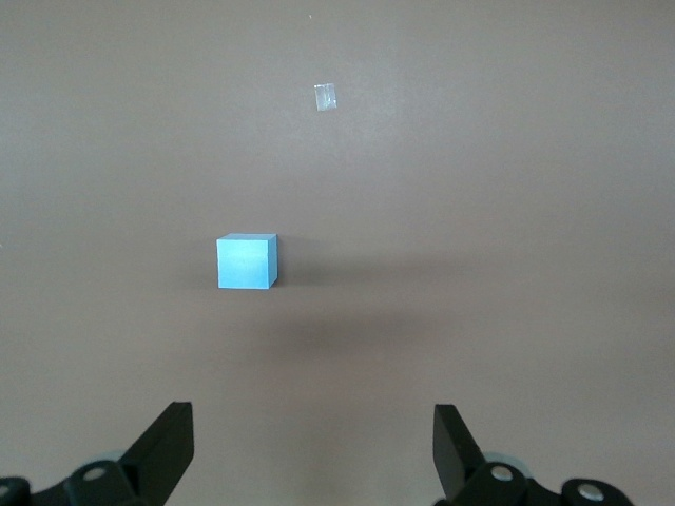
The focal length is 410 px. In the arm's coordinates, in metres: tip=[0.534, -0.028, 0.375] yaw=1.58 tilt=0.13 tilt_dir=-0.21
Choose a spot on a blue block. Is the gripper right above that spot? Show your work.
Blue block: at (247, 255)
Spot straight below the gripper: (340, 243)
Gap right in the picture ≈ -0.107 m
Gap up in the picture ≈ -0.002 m
Picture right, in the arm's axes = (cos(yaw), sin(yaw)) = (cos(1.58), sin(1.58)) = (-0.009, 1.000)
Picture up, in the arm's axes = (-sin(yaw), cos(yaw)) = (-1.000, -0.009)
Move = gap right × picture right + gap up × picture up = -0.107 × (-0.009, 1.000) + (-0.002) × (-1.000, -0.009) = (0.003, -0.107) m
Goal = tip + move = (0.534, -0.028) + (0.003, -0.107) = (0.537, -0.135) m
Distance to move = √(0.003² + (-0.107)²) = 0.107 m
Lined up (within 0.02 m)? 0.107 ≥ 0.02, so no
